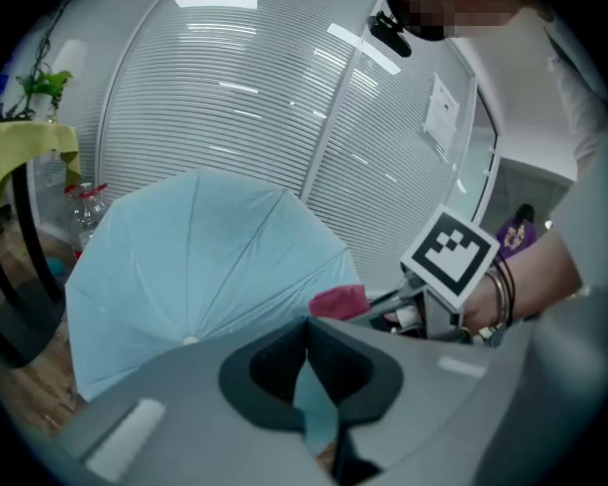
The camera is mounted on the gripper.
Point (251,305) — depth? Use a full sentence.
In camera coordinates, point (251,305) has a depth of 8.1 inches.
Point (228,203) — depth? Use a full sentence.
In camera coordinates, point (228,203) has a depth of 11.5 inches.
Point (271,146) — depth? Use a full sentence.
In camera coordinates, point (271,146) has a depth of 23.3 inches.
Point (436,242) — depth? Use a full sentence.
In camera coordinates, point (436,242) has a depth of 4.1 inches.
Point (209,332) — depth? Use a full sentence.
In camera coordinates, point (209,332) has a depth of 6.2 inches.
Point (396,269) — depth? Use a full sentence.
In camera coordinates, point (396,269) has a depth of 47.8 inches.
